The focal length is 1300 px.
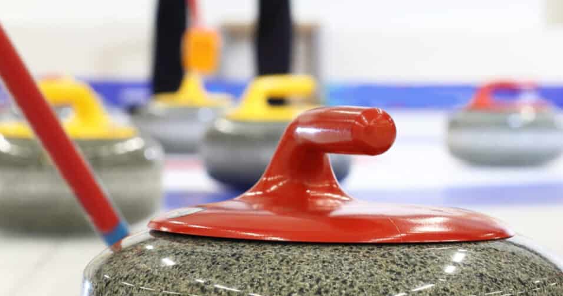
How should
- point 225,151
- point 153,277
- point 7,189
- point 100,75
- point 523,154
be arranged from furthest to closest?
point 100,75 → point 523,154 → point 225,151 → point 7,189 → point 153,277

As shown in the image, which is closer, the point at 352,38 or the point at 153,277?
the point at 153,277

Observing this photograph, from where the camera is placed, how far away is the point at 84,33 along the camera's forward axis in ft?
27.4

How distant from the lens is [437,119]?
22.7 feet

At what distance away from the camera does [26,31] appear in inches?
330

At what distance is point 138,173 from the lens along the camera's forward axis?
7.26 feet

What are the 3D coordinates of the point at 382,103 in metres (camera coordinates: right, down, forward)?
(0.64, -0.28, 8.25)

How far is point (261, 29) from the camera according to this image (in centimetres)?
392

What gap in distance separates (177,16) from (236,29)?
13.2ft

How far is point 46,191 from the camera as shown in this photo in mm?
2143

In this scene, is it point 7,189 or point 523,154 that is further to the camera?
point 523,154

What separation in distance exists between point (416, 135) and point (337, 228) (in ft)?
14.9

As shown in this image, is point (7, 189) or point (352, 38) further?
point (352, 38)

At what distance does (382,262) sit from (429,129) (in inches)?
200

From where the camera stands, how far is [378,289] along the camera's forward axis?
30.6 inches

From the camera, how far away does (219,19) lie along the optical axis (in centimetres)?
854

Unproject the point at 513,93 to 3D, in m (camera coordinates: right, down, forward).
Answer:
(1.11, -0.26, 6.27)

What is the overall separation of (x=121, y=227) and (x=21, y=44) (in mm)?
7332

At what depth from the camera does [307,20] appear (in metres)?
8.61

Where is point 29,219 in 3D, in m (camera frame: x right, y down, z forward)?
(-0.43, 0.12, 2.17)

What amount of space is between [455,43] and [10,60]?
7.50 m

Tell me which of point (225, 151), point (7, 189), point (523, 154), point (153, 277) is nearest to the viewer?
point (153, 277)

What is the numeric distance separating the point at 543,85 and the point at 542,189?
5.44 m
